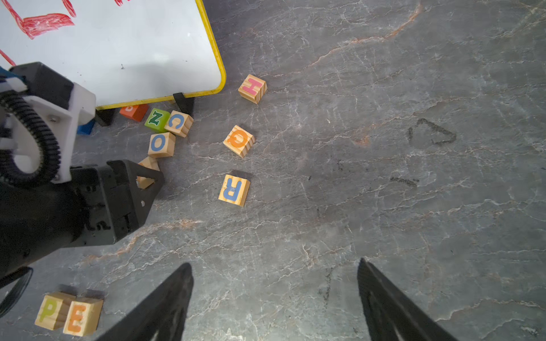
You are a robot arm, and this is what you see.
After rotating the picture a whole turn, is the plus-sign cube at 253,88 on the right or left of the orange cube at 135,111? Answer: Right.
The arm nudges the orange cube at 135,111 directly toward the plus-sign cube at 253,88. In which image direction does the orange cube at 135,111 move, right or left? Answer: Right.
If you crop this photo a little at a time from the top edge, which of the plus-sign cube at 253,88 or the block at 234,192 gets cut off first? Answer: The plus-sign cube.
